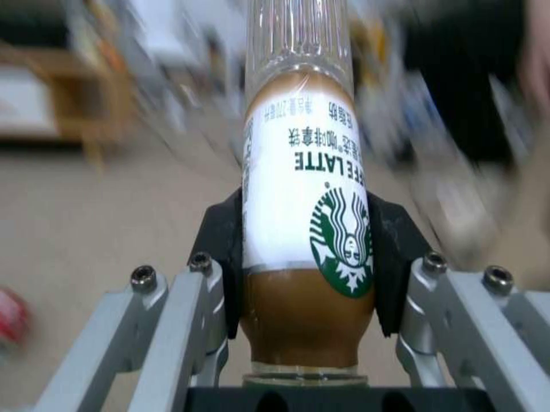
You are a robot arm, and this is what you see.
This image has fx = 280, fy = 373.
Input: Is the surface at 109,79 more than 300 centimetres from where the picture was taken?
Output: nope
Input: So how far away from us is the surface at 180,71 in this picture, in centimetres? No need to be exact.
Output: 349 centimetres
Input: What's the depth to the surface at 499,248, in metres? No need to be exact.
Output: 0.78 metres
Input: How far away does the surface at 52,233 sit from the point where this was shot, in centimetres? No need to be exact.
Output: 92 centimetres
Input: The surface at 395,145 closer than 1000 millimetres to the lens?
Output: nope
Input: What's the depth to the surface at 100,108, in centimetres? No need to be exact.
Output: 157 centimetres
